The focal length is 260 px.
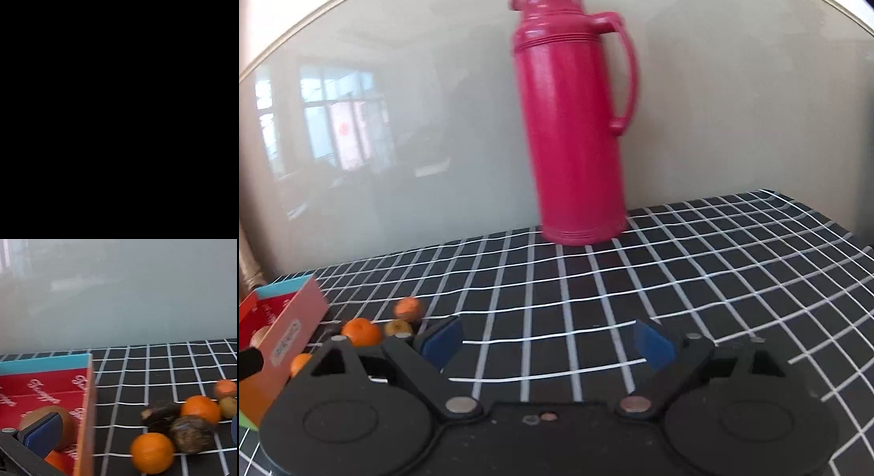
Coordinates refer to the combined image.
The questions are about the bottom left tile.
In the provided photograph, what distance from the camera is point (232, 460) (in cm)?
22.4

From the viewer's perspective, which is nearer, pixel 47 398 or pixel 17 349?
pixel 47 398

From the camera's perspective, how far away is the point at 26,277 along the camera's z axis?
52.6cm

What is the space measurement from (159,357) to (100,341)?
15.8 centimetres

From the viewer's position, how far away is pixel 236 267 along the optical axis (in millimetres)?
468

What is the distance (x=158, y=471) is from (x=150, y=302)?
37.3cm

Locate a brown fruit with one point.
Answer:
(65, 423)

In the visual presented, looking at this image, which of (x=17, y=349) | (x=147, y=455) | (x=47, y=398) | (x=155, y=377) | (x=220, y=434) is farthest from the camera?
(x=17, y=349)

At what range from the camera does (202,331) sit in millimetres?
529

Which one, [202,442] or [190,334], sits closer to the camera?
[202,442]

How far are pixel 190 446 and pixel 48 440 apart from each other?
0.509 ft

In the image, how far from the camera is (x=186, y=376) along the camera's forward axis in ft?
1.272

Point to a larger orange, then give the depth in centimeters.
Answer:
[200,409], 25.3 centimeters

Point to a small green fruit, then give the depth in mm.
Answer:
(229, 407), 273 mm

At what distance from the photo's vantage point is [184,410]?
26.3cm

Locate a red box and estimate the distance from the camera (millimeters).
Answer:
[36, 390], 375 millimeters

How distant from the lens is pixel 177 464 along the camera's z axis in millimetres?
234

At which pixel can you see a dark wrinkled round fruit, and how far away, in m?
(192, 433), 0.228 m

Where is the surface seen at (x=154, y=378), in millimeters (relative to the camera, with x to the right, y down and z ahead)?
(55, 32, 393)

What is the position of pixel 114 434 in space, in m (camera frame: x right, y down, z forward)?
(-0.006, 0.088, 0.286)

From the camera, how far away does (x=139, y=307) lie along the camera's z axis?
52.6 centimetres

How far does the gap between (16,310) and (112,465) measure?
44.2 centimetres
